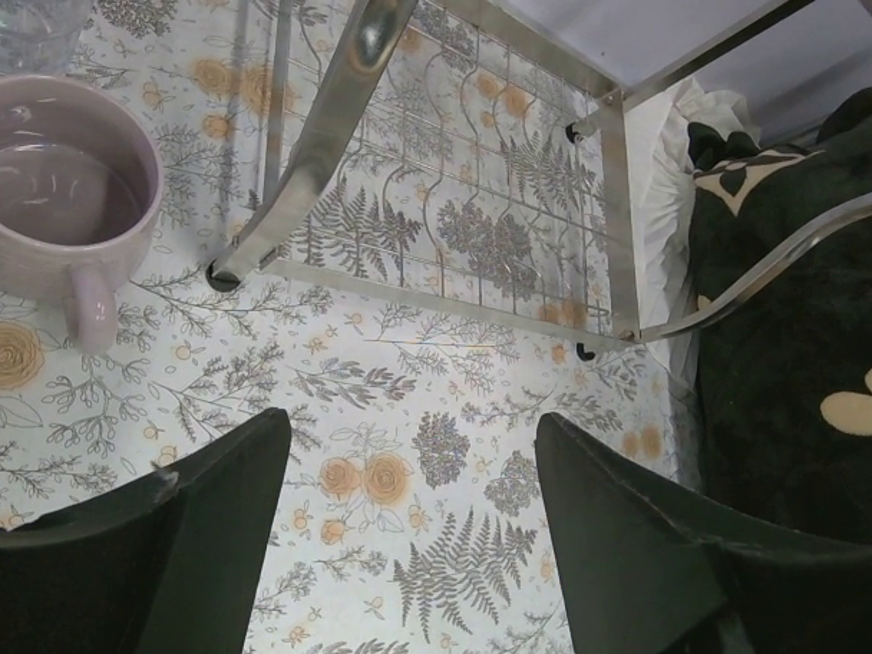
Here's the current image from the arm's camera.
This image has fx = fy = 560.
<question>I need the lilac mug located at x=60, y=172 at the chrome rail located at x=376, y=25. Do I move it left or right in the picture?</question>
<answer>Right.</answer>
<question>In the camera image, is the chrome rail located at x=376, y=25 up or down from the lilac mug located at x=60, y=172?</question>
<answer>Up.</answer>
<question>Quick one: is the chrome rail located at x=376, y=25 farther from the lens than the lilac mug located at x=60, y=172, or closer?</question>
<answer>Closer.</answer>
